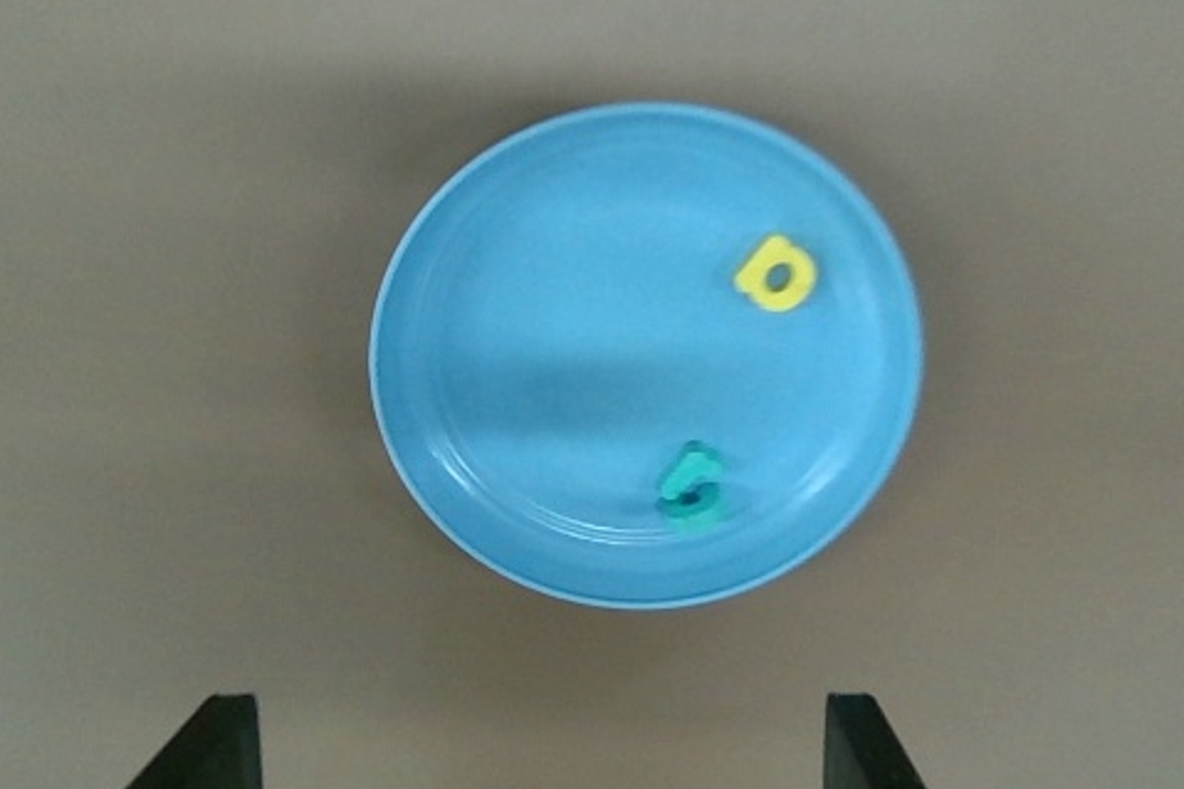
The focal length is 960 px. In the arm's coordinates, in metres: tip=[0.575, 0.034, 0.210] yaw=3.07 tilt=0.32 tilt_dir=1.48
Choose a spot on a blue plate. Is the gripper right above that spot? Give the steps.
Blue plate: pixel (552, 345)
Spot straight below the gripper: (578, 298)
Offset right in the image ≈ -0.011 m
Offset up in the image ≈ -0.019 m
Image right, in the arm's axes = (cos(yaw), sin(yaw)) = (cos(3.07), sin(3.07)) = (-0.997, 0.072)
Image up, in the arm's axes = (-sin(yaw), cos(yaw)) = (-0.072, -0.997)
Move = offset right · image right + offset up · image up = -0.011 · (-0.997, 0.072) + (-0.019) · (-0.072, -0.997) = (0.012, 0.018) m
New position = tip + move = (0.575, 0.034) + (0.012, 0.018) = (0.587, 0.052) m
Length of the move = √(0.012² + 0.018²) = 0.022 m
Lined up (within 0.02 m)? 0.022 ≥ 0.02, so no
